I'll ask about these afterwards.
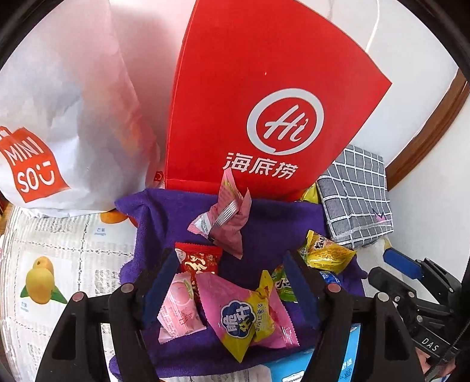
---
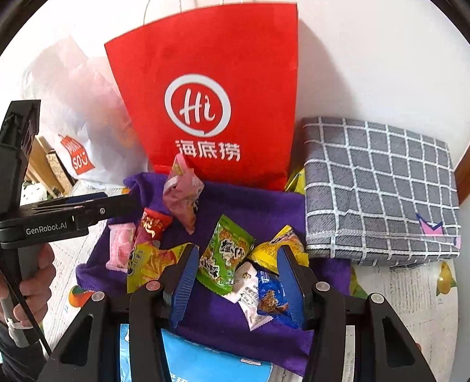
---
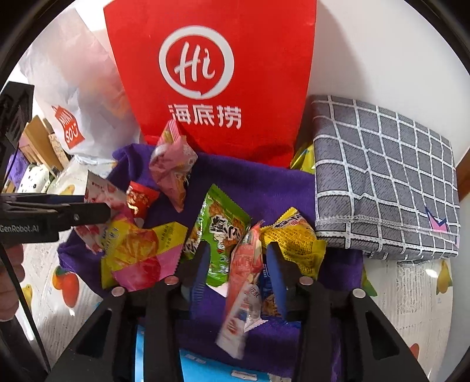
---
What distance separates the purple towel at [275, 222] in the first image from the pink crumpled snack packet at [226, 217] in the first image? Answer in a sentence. Between the purple towel at [275, 222] in the first image and the pink crumpled snack packet at [226, 217] in the first image, the distance is 0.115 m.
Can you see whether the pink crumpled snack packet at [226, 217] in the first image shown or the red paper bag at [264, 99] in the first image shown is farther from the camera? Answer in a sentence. For the pink crumpled snack packet at [226, 217] in the first image shown versus the red paper bag at [264, 99] in the first image shown, the deeper object is the pink crumpled snack packet.
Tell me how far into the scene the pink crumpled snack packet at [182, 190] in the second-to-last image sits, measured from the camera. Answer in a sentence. The depth of the pink crumpled snack packet at [182, 190] in the second-to-last image is 0.249 m.
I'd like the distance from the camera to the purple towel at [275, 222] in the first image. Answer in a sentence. The purple towel at [275, 222] in the first image has a depth from the camera of 0.279 m.
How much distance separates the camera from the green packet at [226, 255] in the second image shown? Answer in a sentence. Relative to the camera, the green packet at [226, 255] in the second image shown sits at a depth of 0.200 m.
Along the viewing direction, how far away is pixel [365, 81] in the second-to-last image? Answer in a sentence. The distance from the camera to pixel [365, 81] in the second-to-last image comes out to 0.215 m.
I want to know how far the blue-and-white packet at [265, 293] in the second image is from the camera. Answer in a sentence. The camera is separated from the blue-and-white packet at [265, 293] in the second image by 0.183 m.
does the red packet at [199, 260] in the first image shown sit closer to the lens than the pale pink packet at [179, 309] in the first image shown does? no
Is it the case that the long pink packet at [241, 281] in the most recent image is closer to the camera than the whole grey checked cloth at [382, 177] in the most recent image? yes
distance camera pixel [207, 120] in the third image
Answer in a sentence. From the lens, pixel [207, 120] in the third image is about 0.196 m away.
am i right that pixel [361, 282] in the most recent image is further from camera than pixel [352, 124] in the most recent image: no
